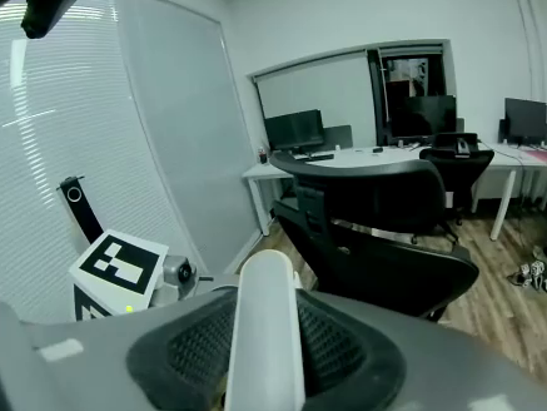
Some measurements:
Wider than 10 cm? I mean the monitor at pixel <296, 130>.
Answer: yes
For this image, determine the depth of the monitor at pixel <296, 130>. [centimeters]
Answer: 188.1 cm
